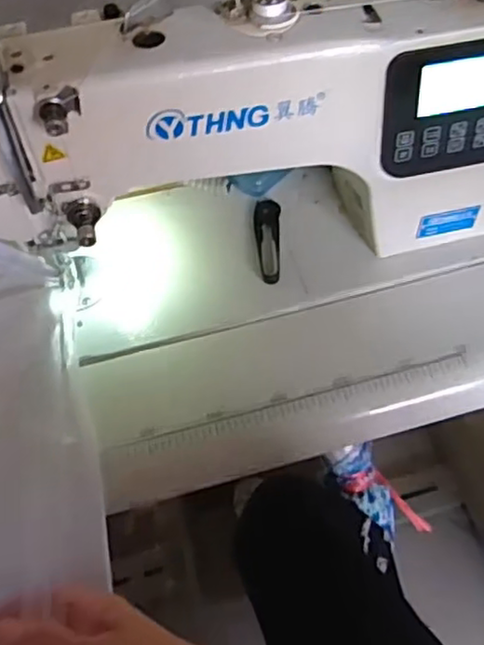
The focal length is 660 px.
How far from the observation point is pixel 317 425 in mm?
523

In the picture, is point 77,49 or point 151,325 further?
point 151,325

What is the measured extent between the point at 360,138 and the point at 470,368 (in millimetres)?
210

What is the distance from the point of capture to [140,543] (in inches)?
48.04

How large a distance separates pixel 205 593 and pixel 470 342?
2.354ft

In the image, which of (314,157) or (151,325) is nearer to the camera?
(314,157)

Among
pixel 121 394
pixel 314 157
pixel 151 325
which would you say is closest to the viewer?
pixel 314 157

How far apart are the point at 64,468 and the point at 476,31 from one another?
1.372 ft

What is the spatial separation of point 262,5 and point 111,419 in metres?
0.318

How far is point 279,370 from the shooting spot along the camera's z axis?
1.739ft

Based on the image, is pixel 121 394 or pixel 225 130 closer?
pixel 225 130

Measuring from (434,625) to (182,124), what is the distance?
3.457 ft

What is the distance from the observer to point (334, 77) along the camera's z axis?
16.77 inches

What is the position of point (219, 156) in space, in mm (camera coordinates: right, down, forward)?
(-16, -119, 459)

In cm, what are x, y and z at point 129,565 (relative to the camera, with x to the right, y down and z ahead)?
(-18.8, 40.4, 119.4)

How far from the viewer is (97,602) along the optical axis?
444 mm

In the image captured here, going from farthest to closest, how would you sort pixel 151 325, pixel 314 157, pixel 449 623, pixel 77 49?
pixel 449 623 > pixel 151 325 > pixel 314 157 > pixel 77 49

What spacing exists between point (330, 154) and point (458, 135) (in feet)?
0.317

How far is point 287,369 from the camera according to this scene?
53.0 centimetres

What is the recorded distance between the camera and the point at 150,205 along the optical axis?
65.2 centimetres

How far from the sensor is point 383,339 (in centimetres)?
54.6

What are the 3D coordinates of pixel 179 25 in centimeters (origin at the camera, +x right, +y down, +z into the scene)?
(-4.2, -20.1, 42.8)

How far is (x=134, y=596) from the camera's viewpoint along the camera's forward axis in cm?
115.2
